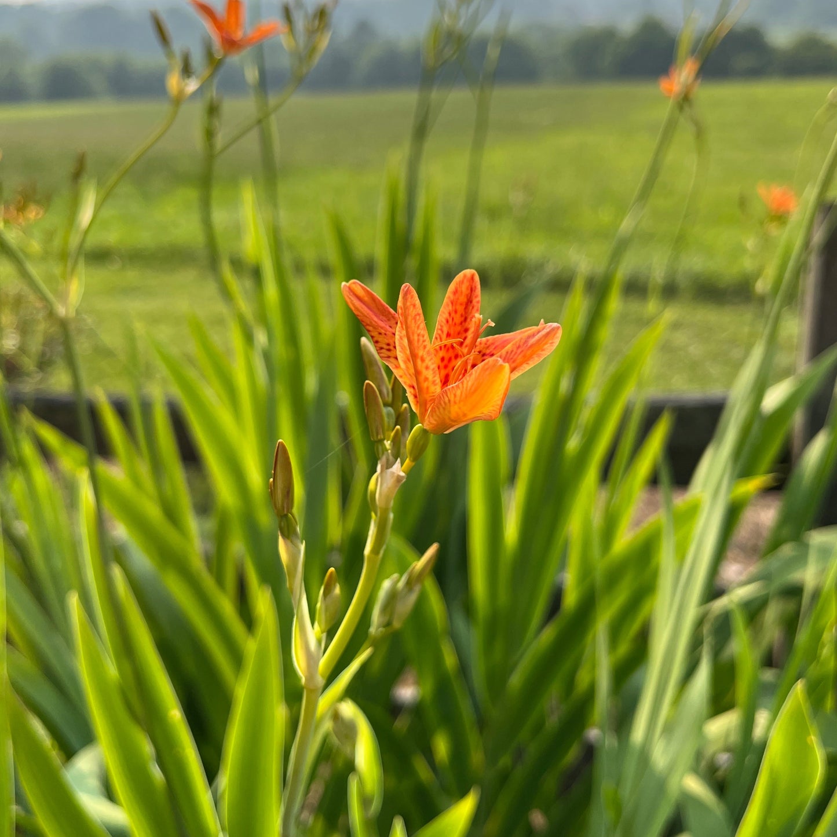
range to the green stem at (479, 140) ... 29 inches.
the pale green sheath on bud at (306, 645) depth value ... 13 inches.
